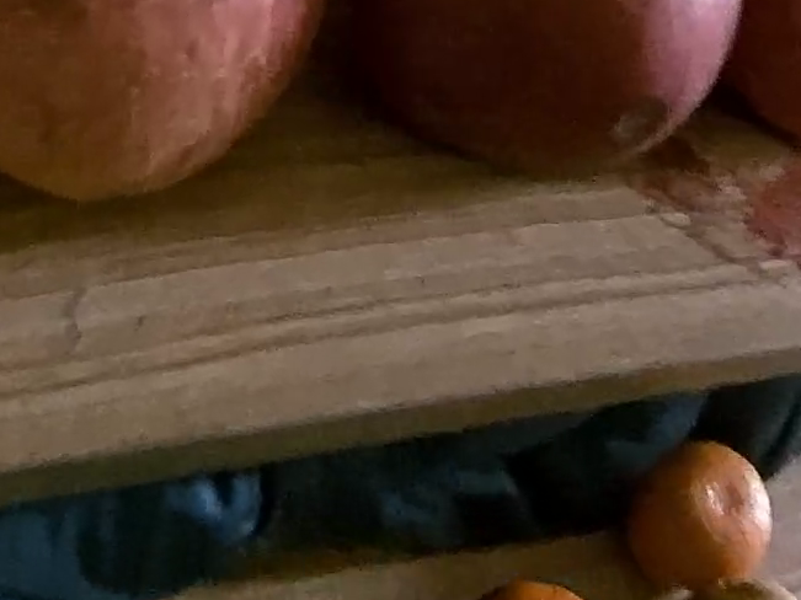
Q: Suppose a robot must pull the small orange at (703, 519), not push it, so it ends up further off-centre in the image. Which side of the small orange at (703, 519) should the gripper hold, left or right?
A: Right.
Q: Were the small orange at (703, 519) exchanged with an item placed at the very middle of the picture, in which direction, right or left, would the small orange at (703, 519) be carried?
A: Left.
